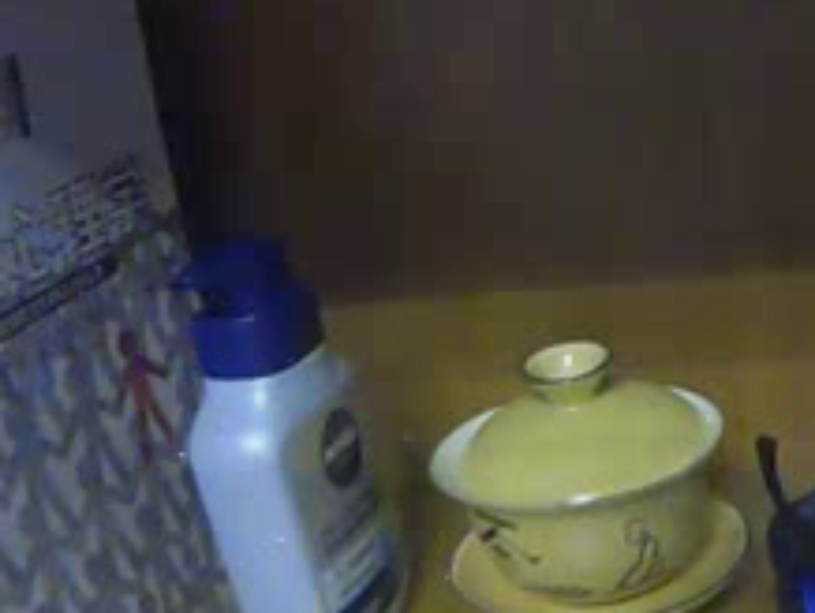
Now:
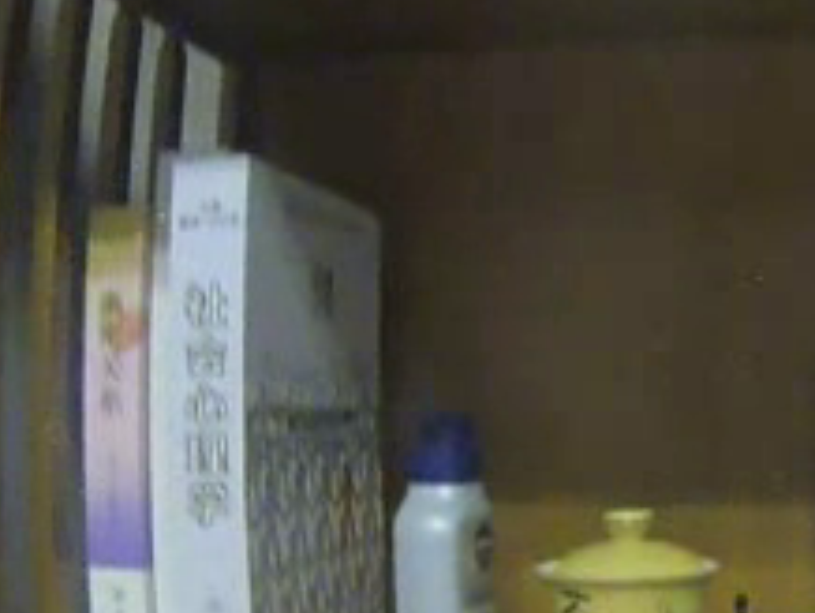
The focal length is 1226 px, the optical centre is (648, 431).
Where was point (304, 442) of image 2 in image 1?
[13, 360]
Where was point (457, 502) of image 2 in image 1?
[281, 400]
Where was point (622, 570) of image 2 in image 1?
[559, 474]
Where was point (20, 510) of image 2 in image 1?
out of view
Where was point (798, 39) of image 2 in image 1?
out of view
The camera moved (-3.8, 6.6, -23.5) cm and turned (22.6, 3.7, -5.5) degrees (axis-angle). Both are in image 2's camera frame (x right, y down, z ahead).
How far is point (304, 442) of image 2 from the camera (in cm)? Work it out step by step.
Same point in image 1: (13, 360)
Lens distortion: too large to triangulate
Depth by eye ≈ 49.8 cm
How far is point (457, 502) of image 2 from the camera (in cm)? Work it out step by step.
Same point in image 1: (281, 400)
Lens distortion: too large to triangulate
Depth by eye ≈ 51.5 cm
